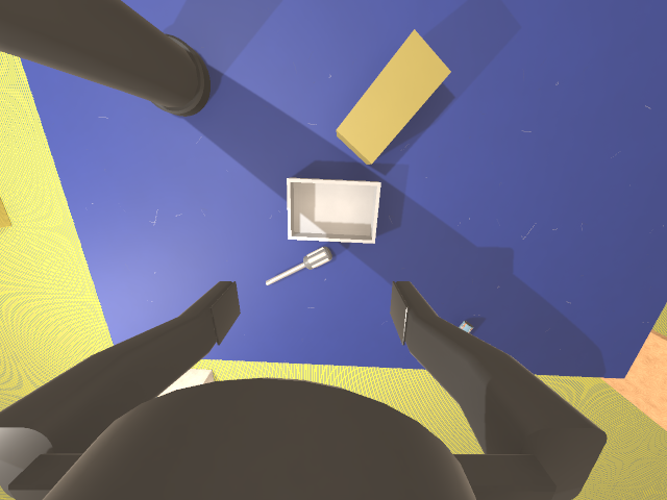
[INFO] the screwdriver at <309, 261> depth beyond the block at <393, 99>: 10.6 cm.
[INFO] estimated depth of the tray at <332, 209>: 38.2 cm.
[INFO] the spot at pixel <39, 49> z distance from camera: 16.3 cm.
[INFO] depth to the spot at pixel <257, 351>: 48.1 cm.
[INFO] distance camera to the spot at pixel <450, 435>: 146.1 cm.
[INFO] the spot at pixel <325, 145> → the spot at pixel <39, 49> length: 27.0 cm.
